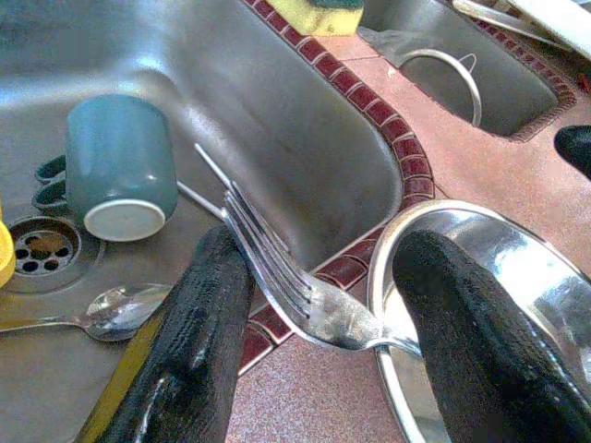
1. When you look at this picture and think about how far things are from the camera, which would you say is nearer, the point at <565, 301> or the spoon at <111, 309>? Tell me briefly.
The point at <565, 301>, I think.
2. I want to know how far the point at <141, 249> is from the camera. Report lengths in cm. Tell me briefly.
Somewhere near 31.0 centimeters.
3. what is distance of the point at <216, 281> to the camera
Report lengths in cm. Tell me briefly.
Approximately 7.5 centimeters.
4. Tell me the distance from the viewpoint to the point at <234, 196>. Report lengths in cm. Tell me briefly.
Roughly 10.5 centimeters from the viewpoint.
